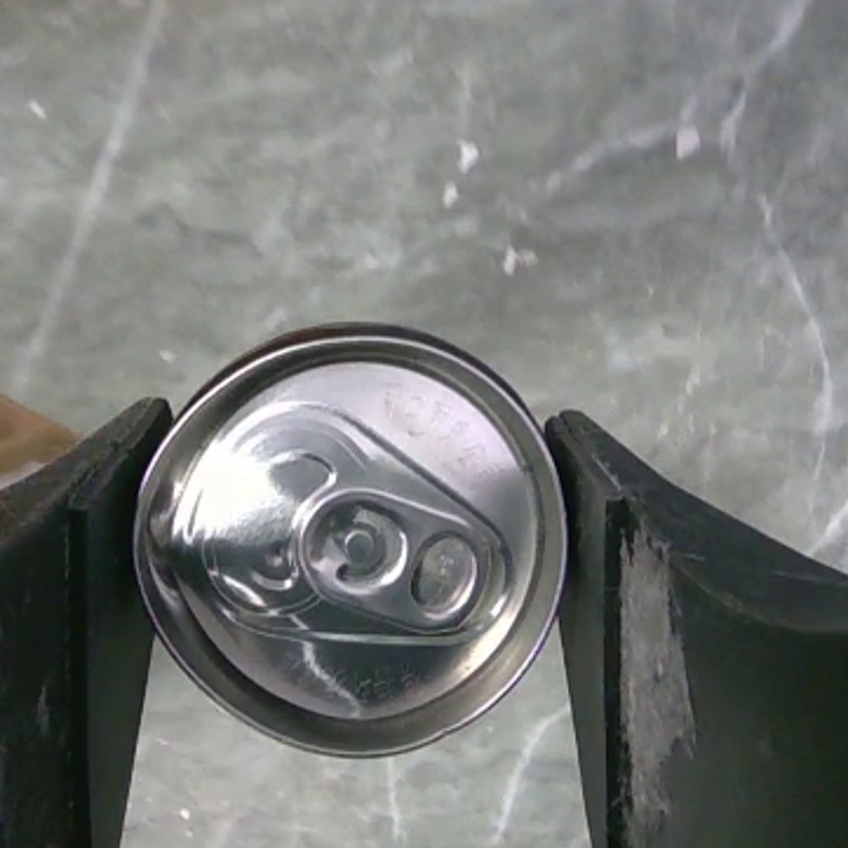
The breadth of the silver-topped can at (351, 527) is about 5.5 centimetres.
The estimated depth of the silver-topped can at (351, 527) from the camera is 11.7 centimetres.
